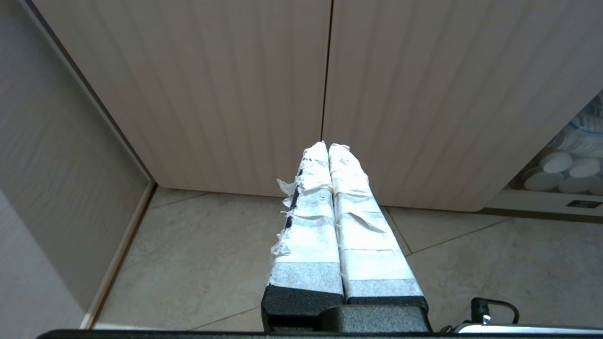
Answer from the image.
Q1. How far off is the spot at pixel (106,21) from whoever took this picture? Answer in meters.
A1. around 0.434 m

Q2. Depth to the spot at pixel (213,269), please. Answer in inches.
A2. around 29.3 in

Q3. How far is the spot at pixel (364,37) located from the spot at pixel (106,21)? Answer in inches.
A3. around 14.4 in

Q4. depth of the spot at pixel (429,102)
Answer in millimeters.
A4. around 511 mm

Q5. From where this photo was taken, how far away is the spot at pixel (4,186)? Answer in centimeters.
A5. around 46.3 cm

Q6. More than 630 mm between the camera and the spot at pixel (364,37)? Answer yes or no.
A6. no

